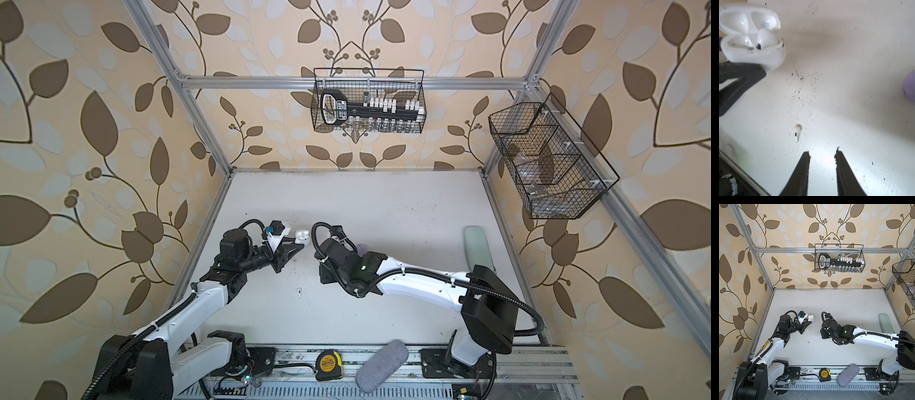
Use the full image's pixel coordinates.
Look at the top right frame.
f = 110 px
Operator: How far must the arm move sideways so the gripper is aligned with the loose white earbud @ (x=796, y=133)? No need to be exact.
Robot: 5 centimetres to the left
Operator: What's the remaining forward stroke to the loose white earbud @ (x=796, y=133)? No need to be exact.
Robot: 12 centimetres
